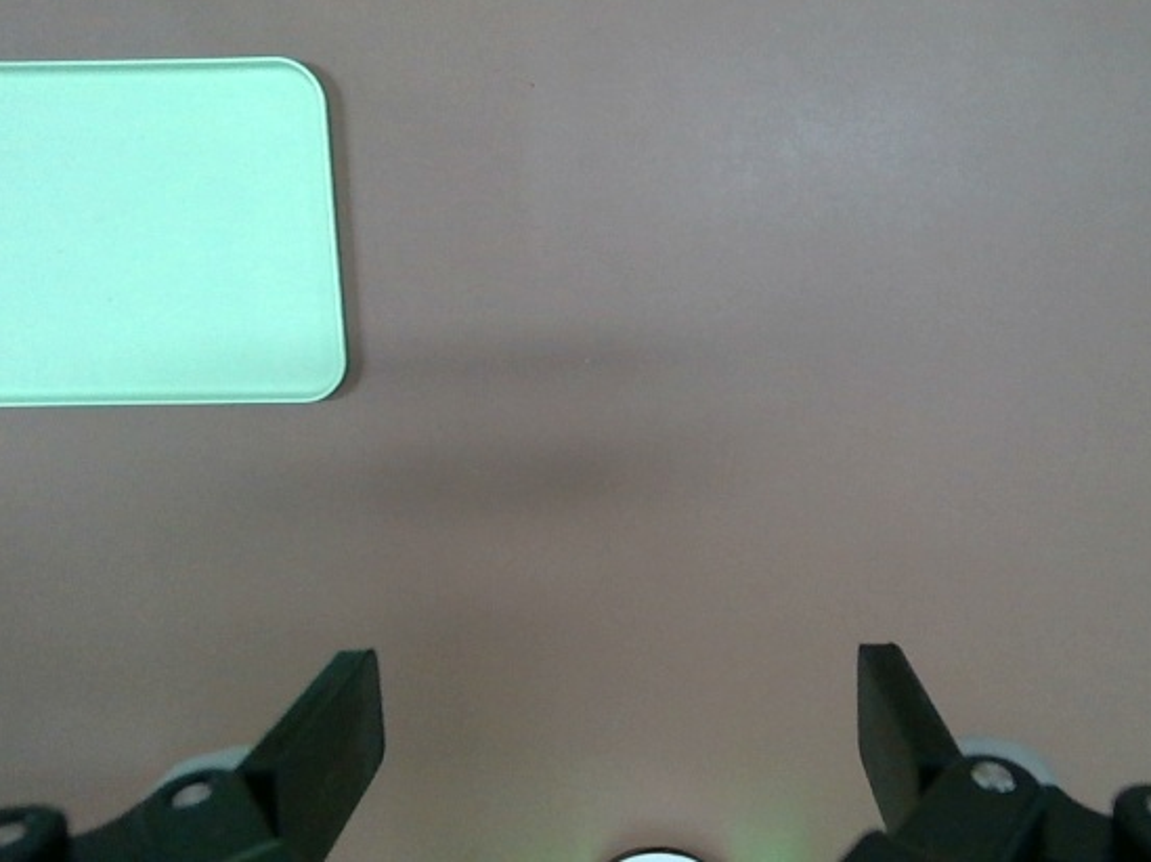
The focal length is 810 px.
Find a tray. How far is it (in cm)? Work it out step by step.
Location: (168, 242)
Endpoints: (167, 62), (172, 402)
Apparent size = √((172 − 167)² + (402 − 62)²) = 340 px
Real size ≈ 26.6 cm
Depth = focal length × real size ÷ apparent size = 810 × 26.6 ÷ 340 = 63.4 cm
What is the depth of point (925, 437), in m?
0.658
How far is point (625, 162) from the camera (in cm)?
62.6
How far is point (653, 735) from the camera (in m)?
0.705
